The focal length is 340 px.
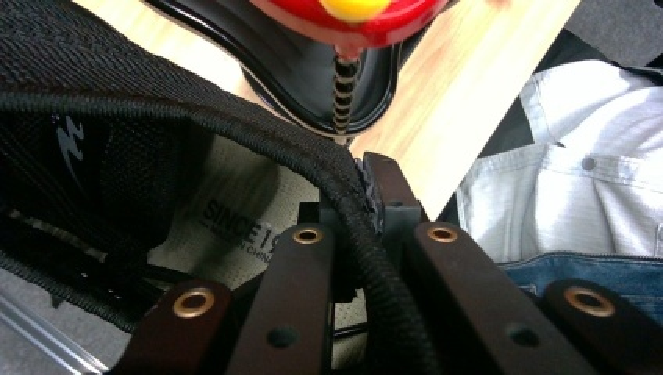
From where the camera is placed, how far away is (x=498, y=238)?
0.502 meters

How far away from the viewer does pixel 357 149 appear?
1.484ft

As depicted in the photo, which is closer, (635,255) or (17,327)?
(635,255)

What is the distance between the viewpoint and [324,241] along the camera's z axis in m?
0.080

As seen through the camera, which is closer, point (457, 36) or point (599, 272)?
point (599, 272)

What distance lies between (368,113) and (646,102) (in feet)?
1.314

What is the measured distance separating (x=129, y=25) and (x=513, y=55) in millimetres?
522

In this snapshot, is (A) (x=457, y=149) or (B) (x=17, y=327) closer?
(A) (x=457, y=149)

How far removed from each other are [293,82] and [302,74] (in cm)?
1.3

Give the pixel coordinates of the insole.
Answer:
[235, 211]

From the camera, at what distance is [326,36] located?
0.461 feet

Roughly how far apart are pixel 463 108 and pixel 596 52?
261 millimetres

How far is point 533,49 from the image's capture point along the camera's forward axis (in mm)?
457

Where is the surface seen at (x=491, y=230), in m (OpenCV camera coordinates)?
(0.239, 0.064, 0.505)

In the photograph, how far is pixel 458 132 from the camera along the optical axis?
1.485ft

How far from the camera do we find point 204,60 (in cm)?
45.2

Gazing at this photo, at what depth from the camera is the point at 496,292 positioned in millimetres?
60

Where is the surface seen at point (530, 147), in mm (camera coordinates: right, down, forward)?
(291, -59, 493)
